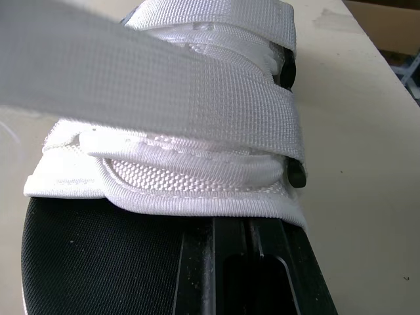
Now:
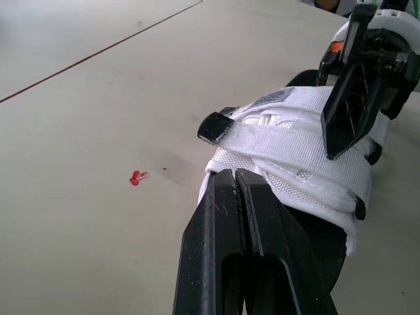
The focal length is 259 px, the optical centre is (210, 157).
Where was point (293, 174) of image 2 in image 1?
[180, 144]
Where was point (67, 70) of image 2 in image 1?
out of view
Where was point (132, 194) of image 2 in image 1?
out of view
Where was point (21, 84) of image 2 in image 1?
out of view
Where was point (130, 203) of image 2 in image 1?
out of view
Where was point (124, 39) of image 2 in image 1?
out of view
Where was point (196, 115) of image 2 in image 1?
hidden
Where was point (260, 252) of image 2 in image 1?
on the gripper
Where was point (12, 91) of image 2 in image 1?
out of view
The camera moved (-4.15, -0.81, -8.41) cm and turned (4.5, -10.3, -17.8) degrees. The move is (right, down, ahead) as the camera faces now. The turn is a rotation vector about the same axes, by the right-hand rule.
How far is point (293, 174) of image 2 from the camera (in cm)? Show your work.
Match in image 1: (180, 144)
Lens distortion: small
With the camera's turn undone = (180, 144) rotated by (-4.5, 10.3, 17.8) degrees = (228, 163)
Parallax in x = 228 - 293 = -65 px
Pixels from centre = 228 - 210 = 18 px
Depth = (focal length * move right - pixels from centre * move ahead) / parallax = (259 * (-4.15) - 18 * (-8.41)) / (-65) = (-1074.85 - (-151.38)) / (-65) = -923.47 / (-65) = 14.2 cm
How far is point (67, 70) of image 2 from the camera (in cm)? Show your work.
Match in image 1: out of view, so can't triangulate
Estimated depth ~ 26.6 cm
